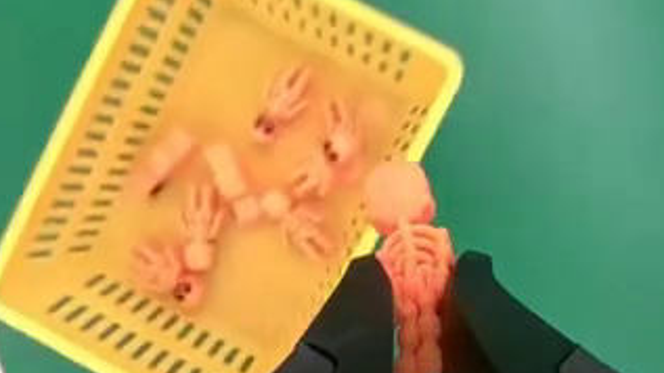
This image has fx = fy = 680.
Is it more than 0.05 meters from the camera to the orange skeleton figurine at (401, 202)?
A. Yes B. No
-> A
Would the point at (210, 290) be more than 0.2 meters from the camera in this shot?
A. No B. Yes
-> B
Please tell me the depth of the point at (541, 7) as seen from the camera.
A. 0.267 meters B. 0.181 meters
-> A
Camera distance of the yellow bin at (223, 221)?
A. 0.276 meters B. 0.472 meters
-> A
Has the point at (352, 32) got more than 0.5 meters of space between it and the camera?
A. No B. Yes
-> A
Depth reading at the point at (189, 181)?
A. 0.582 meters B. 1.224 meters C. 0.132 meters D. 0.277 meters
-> D
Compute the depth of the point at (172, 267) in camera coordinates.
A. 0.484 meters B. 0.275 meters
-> B
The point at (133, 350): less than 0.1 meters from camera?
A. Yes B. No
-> B
